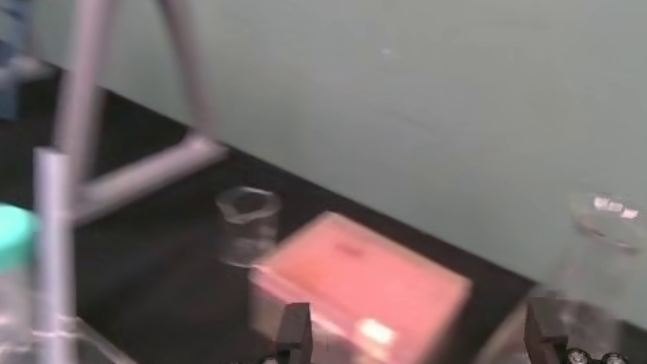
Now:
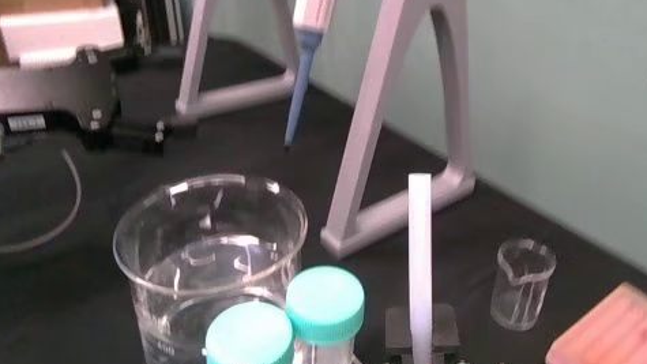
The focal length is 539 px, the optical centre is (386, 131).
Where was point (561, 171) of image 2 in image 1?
[330, 144]
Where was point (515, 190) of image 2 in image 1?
[292, 168]
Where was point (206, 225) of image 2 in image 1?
out of view
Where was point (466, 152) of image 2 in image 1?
[210, 122]
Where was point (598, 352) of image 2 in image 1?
[298, 266]
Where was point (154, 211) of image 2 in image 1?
out of view
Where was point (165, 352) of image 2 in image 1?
out of view
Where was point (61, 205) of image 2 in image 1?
out of view
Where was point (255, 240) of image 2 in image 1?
out of view
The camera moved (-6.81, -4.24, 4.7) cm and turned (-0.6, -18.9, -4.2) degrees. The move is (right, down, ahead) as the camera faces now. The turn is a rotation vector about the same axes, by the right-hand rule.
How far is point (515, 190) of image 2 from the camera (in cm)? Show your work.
Match in image 1: (292, 168)
Lens distortion: small
With the camera's turn undone = (292, 168) rotated by (0.6, 18.9, 4.2) degrees = (469, 162)
Parallax in x = 469 - 515 = -46 px
Pixels from centre = 469 - 386 = 83 px
Depth = (focal length * move right - pixels from centre * move ahead) / parallax = (539 * (-6.81) - 83 * 4.7) / (-46) = (-3670.59 - 390.1) / (-46) = -4060.69 / (-46) = 88.3 cm
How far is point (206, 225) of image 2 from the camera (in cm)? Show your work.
Match in image 1: out of view, so can't triangulate
Depth ~ 31.6 cm
